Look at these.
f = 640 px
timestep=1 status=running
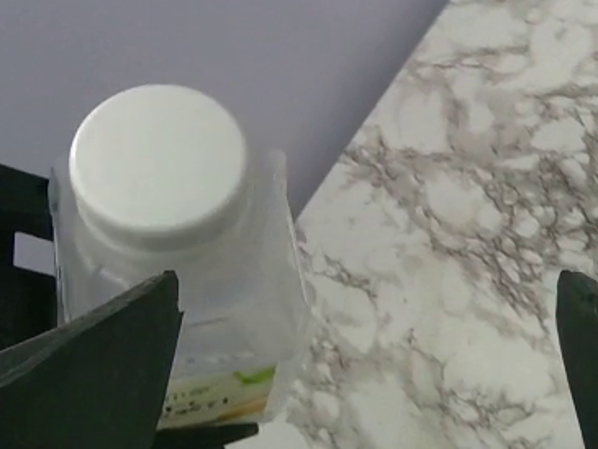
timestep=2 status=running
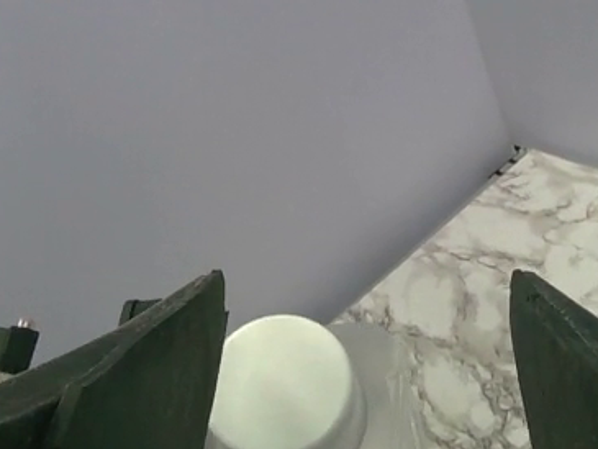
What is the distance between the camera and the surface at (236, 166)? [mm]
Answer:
736
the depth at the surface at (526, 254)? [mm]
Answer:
759
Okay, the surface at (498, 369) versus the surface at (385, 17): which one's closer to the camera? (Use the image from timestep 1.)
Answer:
surface at (498, 369)
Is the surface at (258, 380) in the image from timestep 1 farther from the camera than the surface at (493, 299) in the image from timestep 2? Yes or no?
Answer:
no
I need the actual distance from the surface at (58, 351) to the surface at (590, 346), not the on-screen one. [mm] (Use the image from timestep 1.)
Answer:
92
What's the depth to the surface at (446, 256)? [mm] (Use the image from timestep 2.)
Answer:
824
